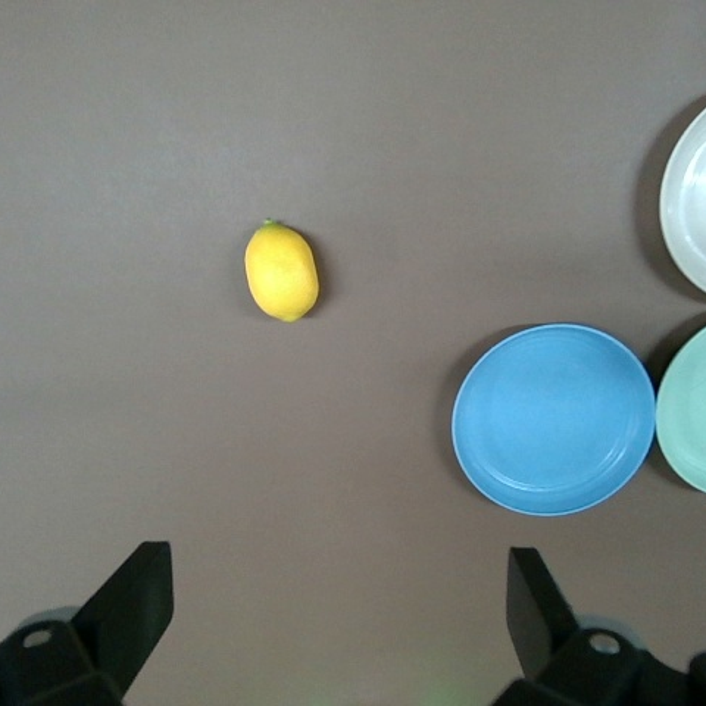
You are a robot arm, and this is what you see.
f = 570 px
How far is the blue plate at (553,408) from me, looking through this camera?
57.0 cm
For a straight-on approach to the lemon, what lateral and vertical repositioning does the gripper need first?
left 7.5 cm, up 12.1 cm
How far should you strafe to line up with the blue plate?
right 18.7 cm
